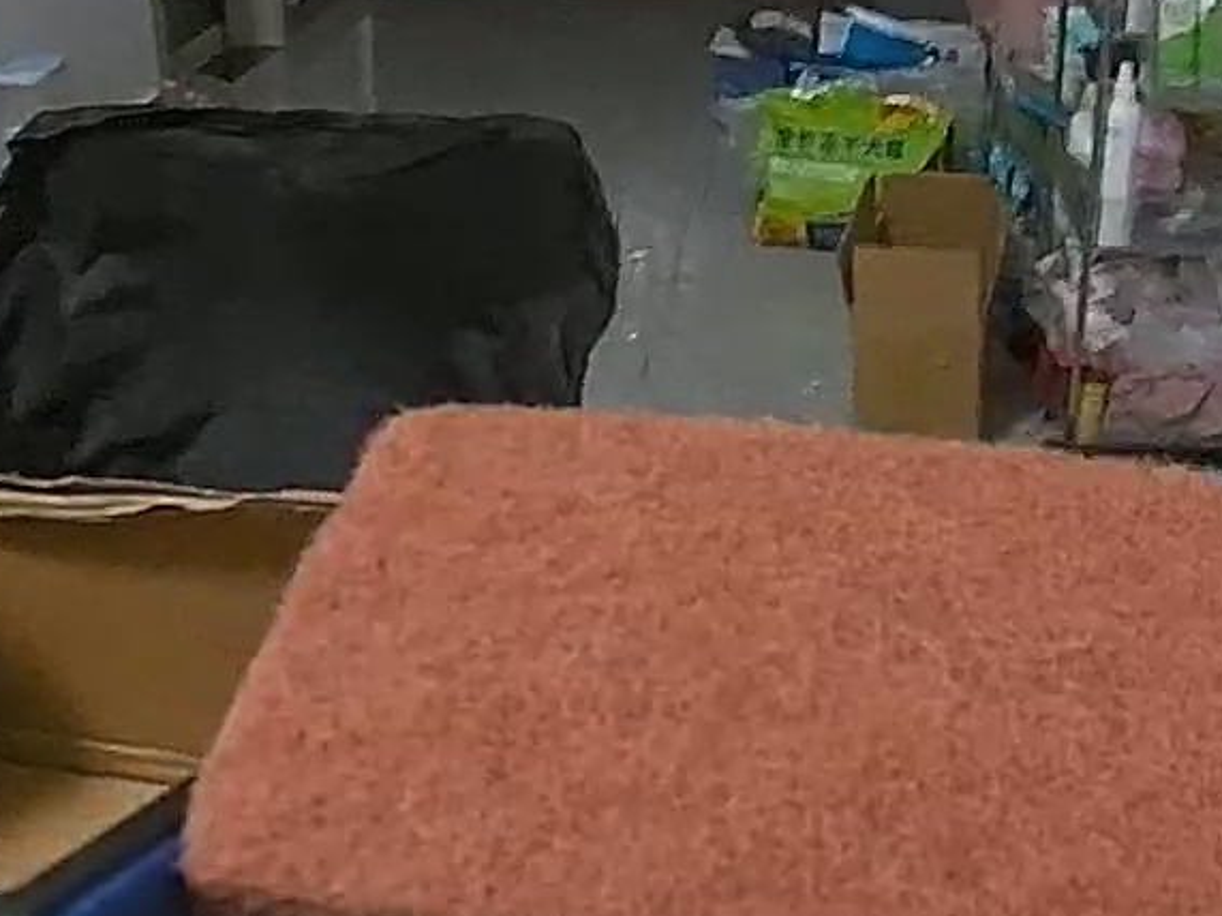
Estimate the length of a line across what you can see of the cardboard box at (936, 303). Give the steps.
True size: about 17.0 cm
Edge pixels: (845, 293), (988, 309)
Size in pixels = sqrt((988 - 845)^2 + (309 - 293)^2) = 144 px
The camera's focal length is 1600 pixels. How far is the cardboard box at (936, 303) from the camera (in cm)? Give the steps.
Distance = focal length * true size / size in pixels = 1600 * 17.0 / 144 = 188.9 cm
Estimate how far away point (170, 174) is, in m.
1.066
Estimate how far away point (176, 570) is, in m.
0.272
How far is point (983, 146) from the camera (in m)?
2.374
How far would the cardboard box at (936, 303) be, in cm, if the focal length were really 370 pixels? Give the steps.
Distance = focal length * true size / size in pixels = 370 * 17.0 / 144 = 43.7 cm
